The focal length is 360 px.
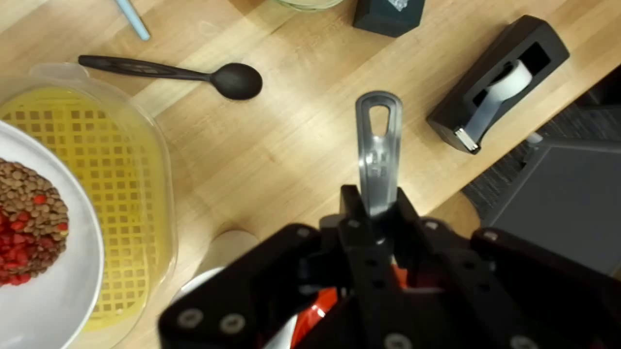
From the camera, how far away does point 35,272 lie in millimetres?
259

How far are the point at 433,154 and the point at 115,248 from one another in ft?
1.087

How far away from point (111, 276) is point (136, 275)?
20 millimetres

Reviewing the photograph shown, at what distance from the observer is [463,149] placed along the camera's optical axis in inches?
13.77

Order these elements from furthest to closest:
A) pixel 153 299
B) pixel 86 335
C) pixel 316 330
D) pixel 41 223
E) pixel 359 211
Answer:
pixel 153 299, pixel 86 335, pixel 41 223, pixel 359 211, pixel 316 330

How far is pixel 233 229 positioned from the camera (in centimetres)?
36.7

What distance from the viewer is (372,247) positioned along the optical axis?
10.7cm

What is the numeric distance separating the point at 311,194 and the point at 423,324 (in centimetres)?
29.4

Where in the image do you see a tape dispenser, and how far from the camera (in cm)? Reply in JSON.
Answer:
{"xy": [502, 80], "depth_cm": 34.3}

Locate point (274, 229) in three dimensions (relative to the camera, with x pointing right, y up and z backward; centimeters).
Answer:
(-3.9, -5.8, -37.5)

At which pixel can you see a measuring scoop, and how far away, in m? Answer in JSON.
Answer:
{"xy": [380, 150], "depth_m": 0.147}

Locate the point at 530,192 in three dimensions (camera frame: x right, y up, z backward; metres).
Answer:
(0.757, -0.063, -1.228)

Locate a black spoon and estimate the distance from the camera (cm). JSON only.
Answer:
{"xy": [237, 82], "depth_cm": 33.2}

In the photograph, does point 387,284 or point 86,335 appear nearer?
point 387,284

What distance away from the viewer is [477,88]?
0.350 meters

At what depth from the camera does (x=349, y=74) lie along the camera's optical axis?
14.42 inches

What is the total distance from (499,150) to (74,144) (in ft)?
1.438

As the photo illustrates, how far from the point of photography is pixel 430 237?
4.73 inches

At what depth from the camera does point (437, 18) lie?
376mm

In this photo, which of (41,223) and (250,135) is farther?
(250,135)
